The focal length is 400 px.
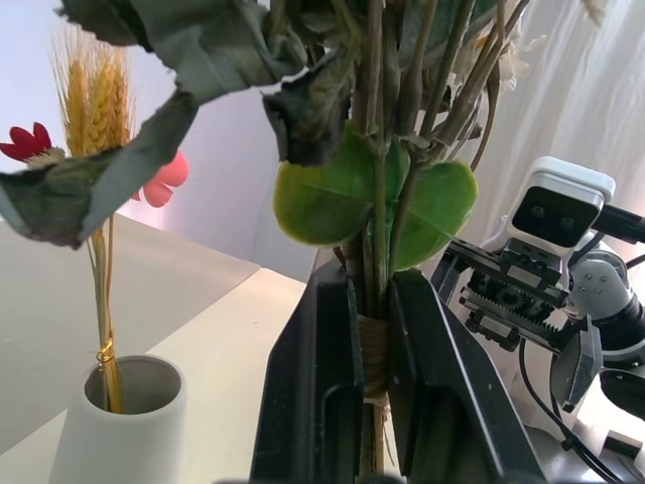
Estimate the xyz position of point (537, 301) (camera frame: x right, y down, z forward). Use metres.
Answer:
(0.131, 0.035, 0.241)

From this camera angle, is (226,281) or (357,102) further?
(226,281)

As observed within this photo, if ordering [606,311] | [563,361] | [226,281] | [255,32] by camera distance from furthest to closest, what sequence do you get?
[226,281] → [606,311] → [563,361] → [255,32]

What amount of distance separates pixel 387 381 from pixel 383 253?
0.026 metres

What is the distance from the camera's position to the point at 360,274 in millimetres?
88

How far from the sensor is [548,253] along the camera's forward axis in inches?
9.60

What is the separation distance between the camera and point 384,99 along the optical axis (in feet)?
0.244

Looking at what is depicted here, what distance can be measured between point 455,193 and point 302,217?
0.109 feet

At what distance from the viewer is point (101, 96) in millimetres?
204

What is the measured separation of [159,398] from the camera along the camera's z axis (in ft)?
0.791

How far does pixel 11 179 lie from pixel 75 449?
0.646 feet

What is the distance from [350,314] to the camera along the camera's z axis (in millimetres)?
75

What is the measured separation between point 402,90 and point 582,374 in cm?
18.8

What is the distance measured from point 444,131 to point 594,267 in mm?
301

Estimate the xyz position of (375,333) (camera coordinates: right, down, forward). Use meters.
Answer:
(0.011, 0.018, 0.082)

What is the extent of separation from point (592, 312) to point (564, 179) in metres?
0.156

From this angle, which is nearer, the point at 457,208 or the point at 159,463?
the point at 457,208

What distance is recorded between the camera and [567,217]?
0.230 m

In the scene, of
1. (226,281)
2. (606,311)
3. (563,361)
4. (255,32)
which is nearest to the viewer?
(255,32)

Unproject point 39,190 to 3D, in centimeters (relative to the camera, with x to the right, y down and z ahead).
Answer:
(-5.4, -1.0, 7.4)

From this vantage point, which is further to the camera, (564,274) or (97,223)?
(564,274)

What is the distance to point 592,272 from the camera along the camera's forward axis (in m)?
0.312

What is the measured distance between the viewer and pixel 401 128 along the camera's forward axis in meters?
0.077
